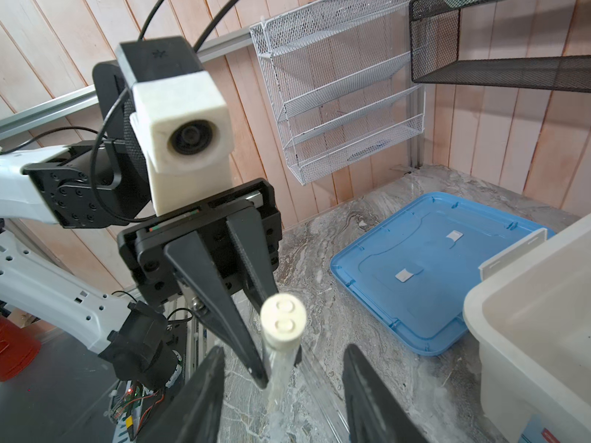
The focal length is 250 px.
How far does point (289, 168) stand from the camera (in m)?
0.627

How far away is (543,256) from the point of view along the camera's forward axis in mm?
245

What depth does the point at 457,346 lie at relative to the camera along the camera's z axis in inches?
14.41

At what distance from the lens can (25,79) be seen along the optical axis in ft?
1.418

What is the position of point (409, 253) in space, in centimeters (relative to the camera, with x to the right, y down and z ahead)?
(22.3, 5.8, 50.5)

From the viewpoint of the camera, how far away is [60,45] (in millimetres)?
429

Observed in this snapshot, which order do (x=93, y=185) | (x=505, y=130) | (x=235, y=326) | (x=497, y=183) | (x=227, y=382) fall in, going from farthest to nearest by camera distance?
1. (x=497, y=183)
2. (x=505, y=130)
3. (x=93, y=185)
4. (x=235, y=326)
5. (x=227, y=382)

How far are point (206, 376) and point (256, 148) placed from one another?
60.9 centimetres

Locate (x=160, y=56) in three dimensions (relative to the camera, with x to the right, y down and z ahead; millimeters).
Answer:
(-54, -62, 95)

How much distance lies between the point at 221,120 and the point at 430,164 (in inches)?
31.54

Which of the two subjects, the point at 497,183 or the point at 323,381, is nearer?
the point at 323,381

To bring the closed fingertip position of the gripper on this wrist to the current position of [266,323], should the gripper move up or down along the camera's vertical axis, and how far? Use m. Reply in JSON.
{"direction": "up", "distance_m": 0.018}

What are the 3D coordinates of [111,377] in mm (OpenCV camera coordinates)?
(-364, 288, 473)

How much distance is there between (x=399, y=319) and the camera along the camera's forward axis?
0.410m

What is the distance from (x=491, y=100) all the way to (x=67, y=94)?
0.858m

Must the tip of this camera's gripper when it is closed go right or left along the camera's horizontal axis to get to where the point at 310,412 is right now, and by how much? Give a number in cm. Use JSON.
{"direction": "right", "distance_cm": 2.5}

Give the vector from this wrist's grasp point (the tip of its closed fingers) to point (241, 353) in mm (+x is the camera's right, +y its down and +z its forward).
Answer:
(-19, 8, 18)

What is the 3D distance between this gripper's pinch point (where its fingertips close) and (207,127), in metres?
0.090

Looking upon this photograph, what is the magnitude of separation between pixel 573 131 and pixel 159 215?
640 millimetres

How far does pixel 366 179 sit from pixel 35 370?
95.8 centimetres

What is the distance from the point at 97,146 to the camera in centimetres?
17.3

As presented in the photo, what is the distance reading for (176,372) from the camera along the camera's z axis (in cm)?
43.4

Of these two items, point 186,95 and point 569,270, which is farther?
point 569,270

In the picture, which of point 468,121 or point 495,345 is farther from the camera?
point 468,121

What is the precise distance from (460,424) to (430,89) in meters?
0.678

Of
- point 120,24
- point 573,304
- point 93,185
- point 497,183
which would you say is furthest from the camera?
point 497,183

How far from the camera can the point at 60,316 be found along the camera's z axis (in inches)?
12.36
